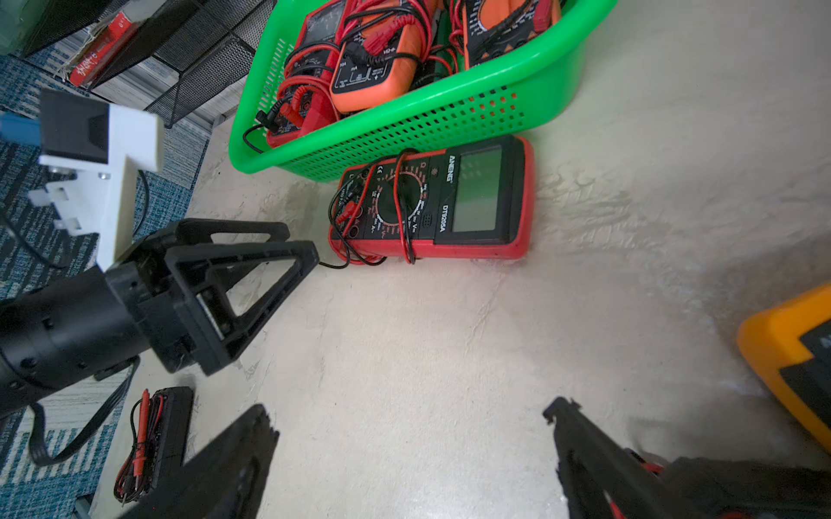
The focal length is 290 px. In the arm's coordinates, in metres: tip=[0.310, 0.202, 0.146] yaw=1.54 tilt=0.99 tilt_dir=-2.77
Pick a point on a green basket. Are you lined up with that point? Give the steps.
Green basket: pixel (506, 96)
Going straight down, the gripper lands at: (512, 410)
Gap right in the picture ≈ 0.037 m (as if seen from straight overhead; perspective puts the point's pixel left of the landing spot)
Gap up in the picture ≈ 0.181 m
Picture right, in the arm's axes = (cos(yaw), sin(yaw)) = (cos(1.54), sin(1.54)) = (0.031, 1.000)
Picture up, in the arm's axes = (-sin(yaw), cos(yaw)) = (-1.000, 0.031)
Move = gap right × picture right + gap up × picture up = 0.037 × (0.031, 1.000) + 0.181 × (-1.000, 0.031) = (-0.180, 0.043) m
New position = tip + move = (0.310, 0.202) + (-0.180, 0.043) = (0.130, 0.245) m
Length of the move = √((-0.180)² + 0.043²) = 0.185 m
Lined up (within 0.02 m)? 0.185 ≥ 0.02, so no
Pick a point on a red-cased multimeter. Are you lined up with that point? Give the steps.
Red-cased multimeter: pixel (465, 188)
Going straight down, the gripper lands at: (512, 410)
Gap right in the picture ≈ -0.005 m
Gap up in the picture ≈ 0.144 m
Picture right, in the arm's axes = (cos(yaw), sin(yaw)) = (cos(1.54), sin(1.54)) = (0.031, 1.000)
Picture up, in the arm's axes = (-sin(yaw), cos(yaw)) = (-1.000, 0.031)
Move = gap right × picture right + gap up × picture up = -0.005 × (0.031, 1.000) + 0.144 × (-1.000, 0.031) = (-0.144, -0.001) m
New position = tip + move = (0.310, 0.202) + (-0.144, -0.001) = (0.166, 0.201) m
Length of the move = √((-0.144)² + (-0.001)²) = 0.144 m
Lined up (within 0.02 m)? 0.144 ≥ 0.02, so no
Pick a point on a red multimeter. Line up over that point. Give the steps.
Red multimeter: pixel (304, 110)
Going straight down, the gripper lands at: (512, 410)
Gap right in the picture ≈ -0.147 m
Gap up in the picture ≈ 0.249 m
Picture right, in the arm's axes = (cos(yaw), sin(yaw)) = (cos(1.54), sin(1.54)) = (0.031, 1.000)
Picture up, in the arm's axes = (-sin(yaw), cos(yaw)) = (-1.000, 0.031)
Move = gap right × picture right + gap up × picture up = -0.147 × (0.031, 1.000) + 0.249 × (-1.000, 0.031) = (-0.254, -0.139) m
New position = tip + move = (0.310, 0.202) + (-0.254, -0.139) = (0.056, 0.063) m
Length of the move = √((-0.254)² + (-0.139)²) = 0.290 m
Lined up already (within 0.02 m)? 0.290 ≥ 0.02, so no
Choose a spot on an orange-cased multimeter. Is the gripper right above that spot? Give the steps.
Orange-cased multimeter: pixel (391, 26)
Going straight down, the gripper lands at: (512, 410)
Gap right in the picture ≈ -0.037 m
Gap up in the picture ≈ 0.267 m
Picture right, in the arm's axes = (cos(yaw), sin(yaw)) = (cos(1.54), sin(1.54)) = (0.031, 1.000)
Picture up, in the arm's axes = (-sin(yaw), cos(yaw)) = (-1.000, 0.031)
Move = gap right × picture right + gap up × picture up = -0.037 × (0.031, 1.000) + 0.267 × (-1.000, 0.031) = (-0.268, -0.029) m
New position = tip + move = (0.310, 0.202) + (-0.268, -0.029) = (0.042, 0.173) m
Length of the move = √((-0.268)² + (-0.029)²) = 0.270 m
Lined up (within 0.02 m)? 0.270 ≥ 0.02, so no
